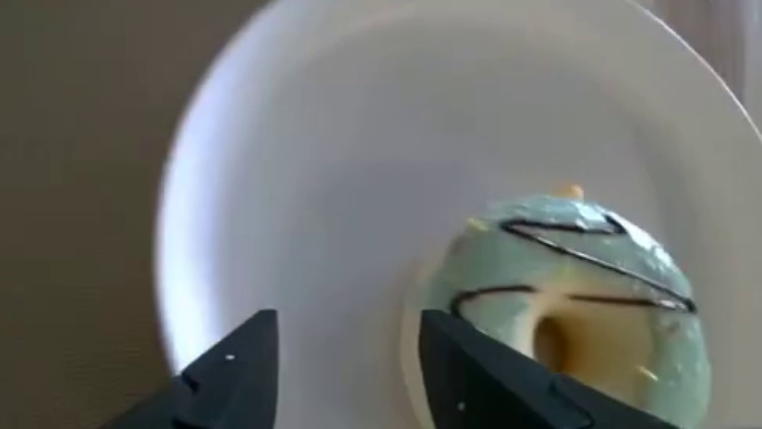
The pale green iced donut at pixel 559,277 lies roughly 2.1 in from the fingertips.
